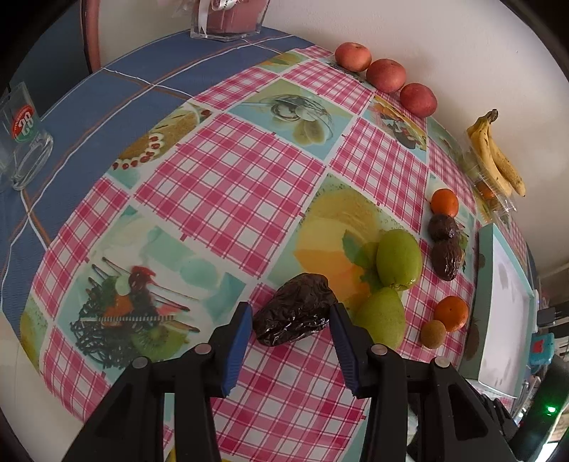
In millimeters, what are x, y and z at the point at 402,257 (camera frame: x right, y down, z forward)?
(86, 6, 150)

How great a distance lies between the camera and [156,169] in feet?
0.499

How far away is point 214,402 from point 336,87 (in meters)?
0.396

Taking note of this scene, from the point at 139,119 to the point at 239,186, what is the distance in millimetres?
150

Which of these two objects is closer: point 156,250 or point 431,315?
point 156,250

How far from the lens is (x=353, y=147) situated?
222 millimetres

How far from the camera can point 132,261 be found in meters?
0.126

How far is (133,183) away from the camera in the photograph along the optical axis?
14.3 centimetres

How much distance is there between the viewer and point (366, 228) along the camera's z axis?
0.189 meters

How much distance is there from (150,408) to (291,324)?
0.089 m

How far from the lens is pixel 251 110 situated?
0.200 meters

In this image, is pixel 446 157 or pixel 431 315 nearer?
pixel 431 315

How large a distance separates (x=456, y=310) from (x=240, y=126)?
10.84 inches

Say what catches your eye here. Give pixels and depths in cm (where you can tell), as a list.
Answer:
- dark wrinkled fruit (295,309): 12.2 cm
- glass (25,142)

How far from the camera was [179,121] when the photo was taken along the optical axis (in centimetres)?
17.3

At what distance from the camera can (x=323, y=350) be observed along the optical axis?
14.5 centimetres

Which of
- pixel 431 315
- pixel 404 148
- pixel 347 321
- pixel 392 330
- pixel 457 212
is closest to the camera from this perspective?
pixel 347 321

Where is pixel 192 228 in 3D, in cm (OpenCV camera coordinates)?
(-6.9, -1.6, 14.7)
